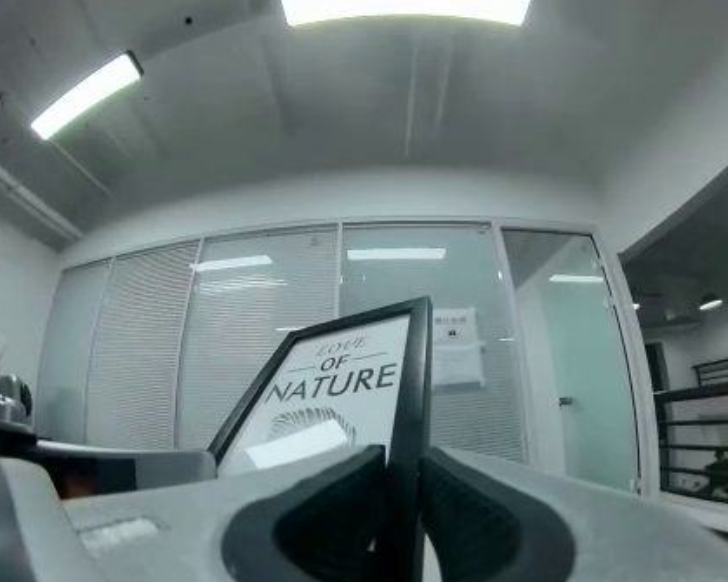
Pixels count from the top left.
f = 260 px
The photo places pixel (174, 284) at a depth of 6.8 feet.
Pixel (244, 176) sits 8.2 feet from the camera.
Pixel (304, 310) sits 6.1 feet from the camera.
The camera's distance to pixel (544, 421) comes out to 8.2 feet.
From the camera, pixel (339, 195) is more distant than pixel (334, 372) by 6.9 feet.
